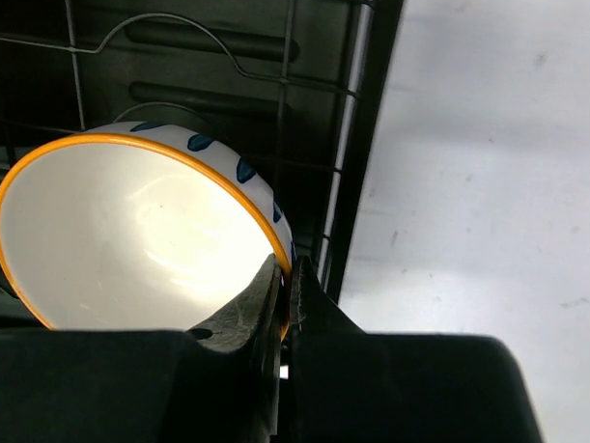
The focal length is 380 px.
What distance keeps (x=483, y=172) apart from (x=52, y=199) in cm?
23.0

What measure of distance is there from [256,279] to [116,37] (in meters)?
0.153

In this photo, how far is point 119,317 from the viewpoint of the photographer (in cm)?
16.5

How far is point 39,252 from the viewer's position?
0.473 ft

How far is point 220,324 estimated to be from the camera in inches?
3.18

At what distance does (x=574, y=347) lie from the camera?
29.5 centimetres

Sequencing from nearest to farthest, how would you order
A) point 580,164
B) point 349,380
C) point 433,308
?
point 349,380 → point 580,164 → point 433,308

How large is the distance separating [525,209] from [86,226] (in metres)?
0.254

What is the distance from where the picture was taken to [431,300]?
11.08 inches

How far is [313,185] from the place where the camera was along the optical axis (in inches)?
8.18

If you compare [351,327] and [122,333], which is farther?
[351,327]

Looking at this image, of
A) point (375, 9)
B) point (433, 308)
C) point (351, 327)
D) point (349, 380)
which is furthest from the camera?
point (433, 308)

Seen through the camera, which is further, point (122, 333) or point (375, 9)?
point (375, 9)

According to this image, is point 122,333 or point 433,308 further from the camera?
point 433,308

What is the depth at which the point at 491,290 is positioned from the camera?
27.5 cm

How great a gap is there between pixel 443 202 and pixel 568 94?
0.092 metres

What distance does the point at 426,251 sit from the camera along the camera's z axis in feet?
0.861

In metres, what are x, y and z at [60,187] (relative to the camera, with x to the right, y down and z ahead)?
(-0.084, -0.012, 0.137)

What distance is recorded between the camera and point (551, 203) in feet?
0.795

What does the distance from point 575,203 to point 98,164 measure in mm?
275

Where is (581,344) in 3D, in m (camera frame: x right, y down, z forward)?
(0.227, 0.097, 0.293)

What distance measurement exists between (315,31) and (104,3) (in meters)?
0.103

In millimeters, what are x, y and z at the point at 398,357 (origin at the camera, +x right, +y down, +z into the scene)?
(9, 12, 32)
